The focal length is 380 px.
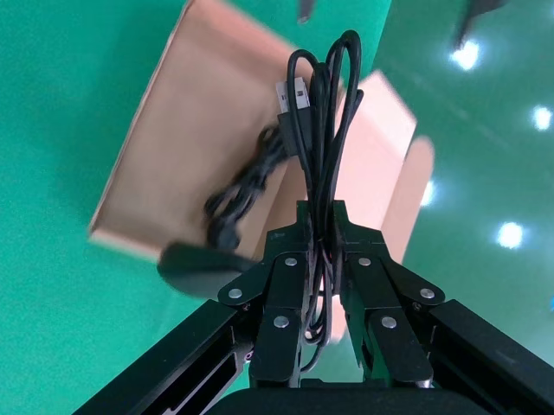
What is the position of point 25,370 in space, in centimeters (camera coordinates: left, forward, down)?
(22.4, 34.6, 14.6)

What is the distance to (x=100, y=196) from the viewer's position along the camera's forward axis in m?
0.365

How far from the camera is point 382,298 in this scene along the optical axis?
0.097m

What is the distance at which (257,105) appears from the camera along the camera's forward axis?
0.430 m

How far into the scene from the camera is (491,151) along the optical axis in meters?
0.645

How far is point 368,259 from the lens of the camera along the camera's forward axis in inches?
4.50

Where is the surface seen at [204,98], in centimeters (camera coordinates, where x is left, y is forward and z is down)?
(7.5, 40.2, -11.5)

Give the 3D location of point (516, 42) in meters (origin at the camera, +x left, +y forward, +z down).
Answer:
(-0.448, 0.679, -0.309)

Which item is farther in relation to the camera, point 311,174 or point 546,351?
point 546,351

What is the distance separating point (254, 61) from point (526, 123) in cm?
58.3

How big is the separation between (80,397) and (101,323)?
0.238 feet

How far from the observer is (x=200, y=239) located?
0.412 metres

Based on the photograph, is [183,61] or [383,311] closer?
[383,311]

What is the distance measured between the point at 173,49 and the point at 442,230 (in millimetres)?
474

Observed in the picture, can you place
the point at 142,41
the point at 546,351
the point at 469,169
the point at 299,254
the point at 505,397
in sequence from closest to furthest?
the point at 505,397
the point at 299,254
the point at 142,41
the point at 469,169
the point at 546,351

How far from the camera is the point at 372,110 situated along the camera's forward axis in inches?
18.87

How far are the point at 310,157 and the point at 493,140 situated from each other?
0.633 metres

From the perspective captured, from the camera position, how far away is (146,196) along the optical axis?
383 millimetres

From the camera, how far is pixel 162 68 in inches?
14.96

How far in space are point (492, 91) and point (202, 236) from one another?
58.2cm

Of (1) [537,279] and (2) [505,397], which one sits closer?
(2) [505,397]

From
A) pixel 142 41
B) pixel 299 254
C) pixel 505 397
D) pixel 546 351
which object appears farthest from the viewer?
pixel 546 351

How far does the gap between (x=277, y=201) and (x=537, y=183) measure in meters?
0.595
